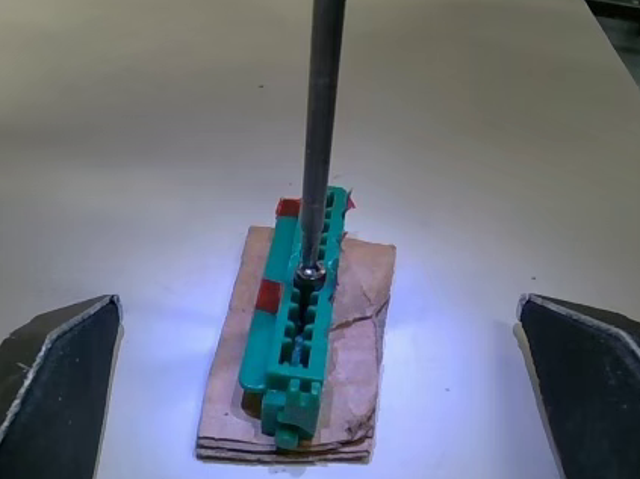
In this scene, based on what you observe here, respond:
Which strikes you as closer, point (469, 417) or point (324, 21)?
point (324, 21)

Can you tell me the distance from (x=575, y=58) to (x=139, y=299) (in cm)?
15.1

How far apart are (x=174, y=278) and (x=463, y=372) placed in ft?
0.187

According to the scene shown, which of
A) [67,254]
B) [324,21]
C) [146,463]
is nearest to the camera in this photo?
[324,21]

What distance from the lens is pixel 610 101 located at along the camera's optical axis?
0.558 ft

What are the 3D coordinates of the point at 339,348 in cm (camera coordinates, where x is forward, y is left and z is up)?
(10.4, -0.3, -1.9)

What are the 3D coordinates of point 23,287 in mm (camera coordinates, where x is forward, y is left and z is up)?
(111, 58, -9)

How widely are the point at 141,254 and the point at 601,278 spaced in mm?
92

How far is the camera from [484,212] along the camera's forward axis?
0.437ft

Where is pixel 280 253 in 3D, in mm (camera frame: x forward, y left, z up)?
(103, 7, -2)

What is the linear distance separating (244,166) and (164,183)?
1.9 cm

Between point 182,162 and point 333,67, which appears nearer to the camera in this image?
point 333,67

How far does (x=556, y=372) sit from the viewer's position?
92 millimetres

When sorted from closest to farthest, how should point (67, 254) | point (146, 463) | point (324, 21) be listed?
point (324, 21), point (146, 463), point (67, 254)

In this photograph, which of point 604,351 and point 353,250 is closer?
point 604,351

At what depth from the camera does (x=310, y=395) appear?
0.269 ft

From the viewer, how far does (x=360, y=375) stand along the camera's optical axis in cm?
10.0

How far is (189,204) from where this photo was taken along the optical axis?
5.16 inches

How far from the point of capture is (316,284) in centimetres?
9.4

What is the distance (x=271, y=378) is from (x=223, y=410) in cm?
1.5

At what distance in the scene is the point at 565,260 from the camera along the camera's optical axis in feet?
0.407

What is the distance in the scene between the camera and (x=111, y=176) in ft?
0.448

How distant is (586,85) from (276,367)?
0.454 ft
